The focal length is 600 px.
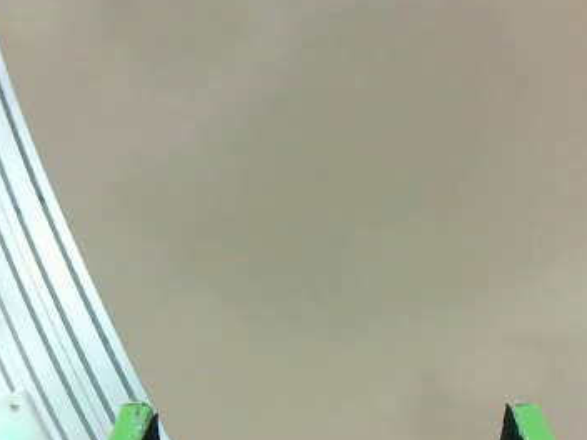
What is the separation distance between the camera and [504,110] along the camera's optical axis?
517 millimetres

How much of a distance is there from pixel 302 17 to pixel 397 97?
0.108m

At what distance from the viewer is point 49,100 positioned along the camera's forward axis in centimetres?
48.6

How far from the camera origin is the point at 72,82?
0.489 metres

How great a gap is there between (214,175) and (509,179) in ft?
0.831

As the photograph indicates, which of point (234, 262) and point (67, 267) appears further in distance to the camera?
point (67, 267)

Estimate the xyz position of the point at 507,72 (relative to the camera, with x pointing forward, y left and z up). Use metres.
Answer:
(0.522, -0.194, 0.137)

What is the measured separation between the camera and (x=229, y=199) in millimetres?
488

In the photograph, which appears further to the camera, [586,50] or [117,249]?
[586,50]

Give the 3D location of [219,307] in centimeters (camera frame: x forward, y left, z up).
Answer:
(47.7, 5.9, -6.9)

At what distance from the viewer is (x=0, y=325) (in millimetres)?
597

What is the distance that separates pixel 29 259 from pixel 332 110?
358 mm

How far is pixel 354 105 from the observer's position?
19.90 inches

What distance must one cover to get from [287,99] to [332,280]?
155 millimetres

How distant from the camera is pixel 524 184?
1.673 ft

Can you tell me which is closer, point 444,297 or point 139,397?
point 444,297

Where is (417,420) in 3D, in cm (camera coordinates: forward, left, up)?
(47.7, -10.3, -16.6)

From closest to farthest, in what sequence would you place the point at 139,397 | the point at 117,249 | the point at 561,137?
the point at 117,249 < the point at 561,137 < the point at 139,397

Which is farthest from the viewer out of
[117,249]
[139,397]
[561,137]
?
[139,397]

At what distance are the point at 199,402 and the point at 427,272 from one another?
215mm

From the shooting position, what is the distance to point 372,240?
1.617 feet

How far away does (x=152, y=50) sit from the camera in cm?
49.8

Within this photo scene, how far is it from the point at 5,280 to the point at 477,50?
0.531m
